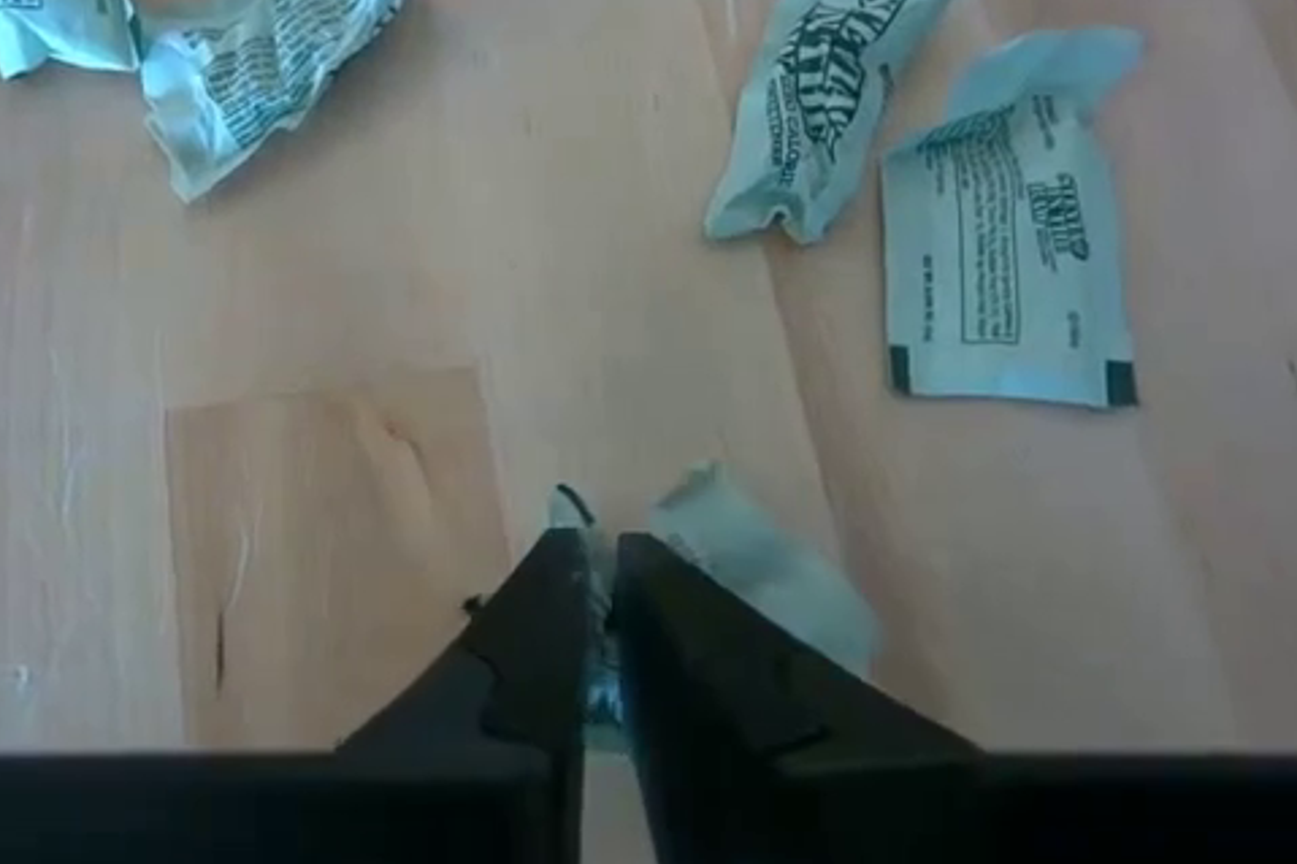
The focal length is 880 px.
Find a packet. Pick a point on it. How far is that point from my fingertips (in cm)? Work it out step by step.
Where the fingertips would meet: at (603, 570), depth ≈ 11.0 cm
Packet: at (997, 193), depth ≈ 12.6 cm
Forward = object depth − fingertip depth = 12.6 − 11.0 = 1.6 cm
Right of the fingertips ≈ 5.9 cm
Down from the fingertips ≈ -5.1 cm
Straight-line distance = √(forward² + right² + down²) = √(1.6² + 5.9² + (-5.1)²) = 8.0 cm
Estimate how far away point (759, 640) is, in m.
0.075
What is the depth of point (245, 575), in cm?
11.3
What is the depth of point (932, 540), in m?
0.117
